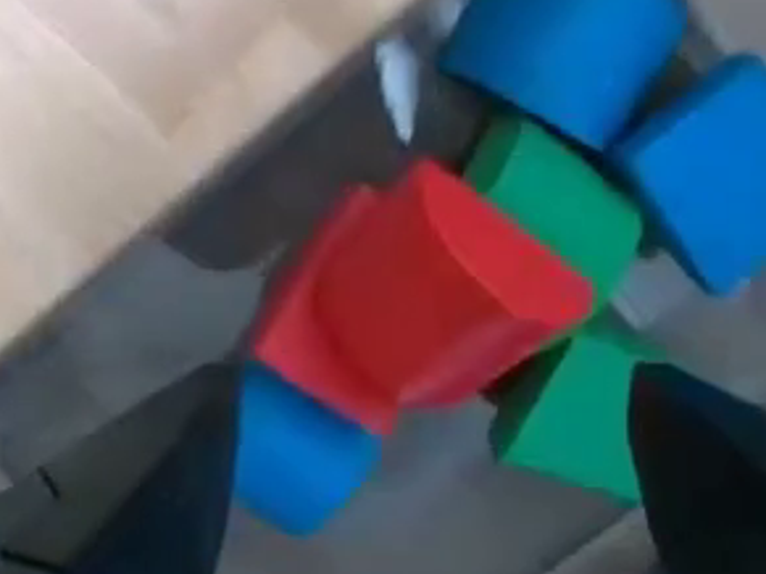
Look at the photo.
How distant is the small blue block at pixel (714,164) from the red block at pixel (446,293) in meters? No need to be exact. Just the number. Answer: 0.06
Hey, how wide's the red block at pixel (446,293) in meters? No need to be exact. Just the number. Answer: 0.03
